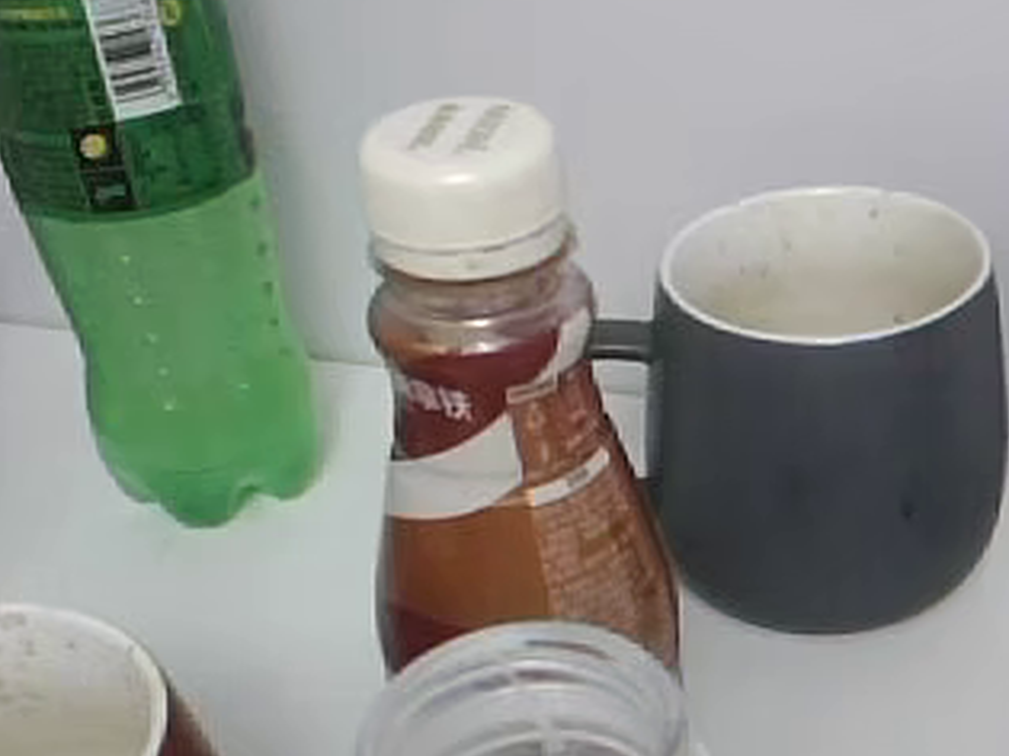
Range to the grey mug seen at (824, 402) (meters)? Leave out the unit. 0.333
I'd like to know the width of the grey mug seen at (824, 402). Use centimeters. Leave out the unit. 8.3
